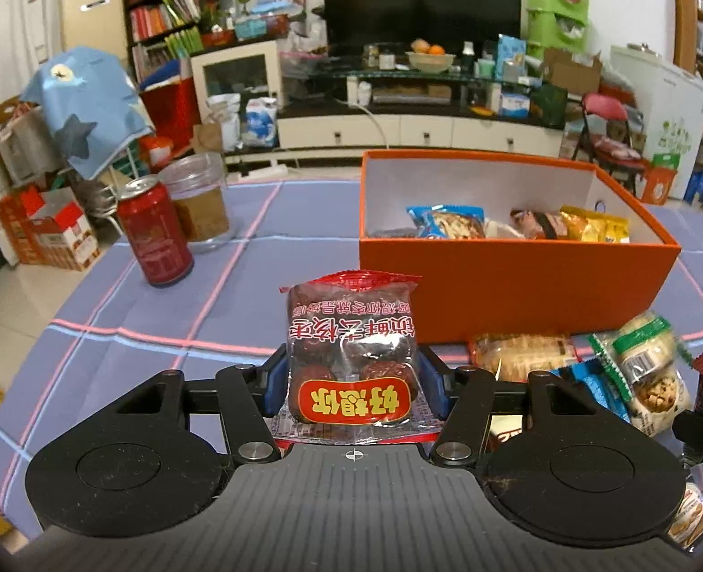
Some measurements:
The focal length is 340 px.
Query: If I'm looking through this camera, how far away is the checked blue tablecloth at column 126, row 307? Use centimetres.
Result: approx. 32.2 cm
Query: Compute the norm of the vector from the checked blue tablecloth at column 126, row 307 to the pale biscuit packet at column 521, row 354. Use centimetres.
Result: approx. 39.5 cm
Query: From the camera's point of view, is the pale biscuit packet at column 521, row 354 more than 10 cm away? Yes or no?
Result: yes
Query: What distance separates the point at column 181, row 124 from the camera? Use centimetres.
Result: approx. 144.9 cm
Query: Is the point at column 381, row 212 less than 84 cm from the camera? Yes or no?
Result: yes
Query: the depth at the point at column 209, row 457? Use centimetres.
Result: approx. 5.8 cm
